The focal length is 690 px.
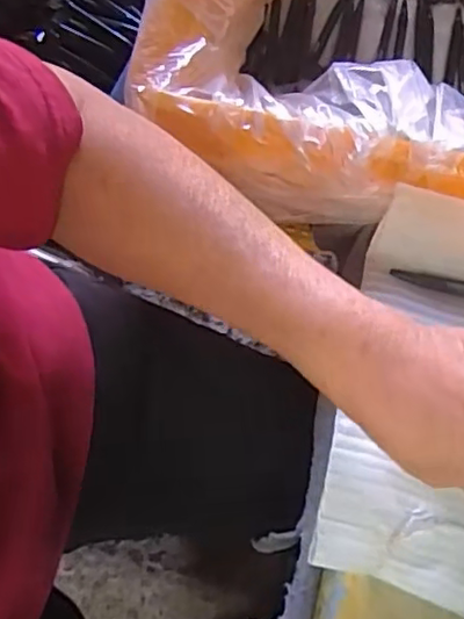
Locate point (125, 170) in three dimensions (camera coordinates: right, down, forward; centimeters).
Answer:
(-4.8, -6.4, 30.8)

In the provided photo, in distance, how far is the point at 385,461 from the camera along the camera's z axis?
360mm

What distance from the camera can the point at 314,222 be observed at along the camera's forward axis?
0.43m

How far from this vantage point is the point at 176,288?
1.059ft

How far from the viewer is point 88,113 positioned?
0.31m

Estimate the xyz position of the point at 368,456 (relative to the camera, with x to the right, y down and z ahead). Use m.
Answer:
(0.069, 0.070, 0.358)

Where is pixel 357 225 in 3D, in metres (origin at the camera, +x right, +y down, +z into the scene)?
(0.078, -0.053, 0.418)

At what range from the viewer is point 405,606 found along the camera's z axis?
1.193 feet

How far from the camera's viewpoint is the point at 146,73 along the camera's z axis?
396 millimetres

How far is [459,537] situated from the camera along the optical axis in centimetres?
35.9

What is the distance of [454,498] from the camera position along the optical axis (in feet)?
1.18

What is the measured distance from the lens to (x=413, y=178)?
1.269 feet
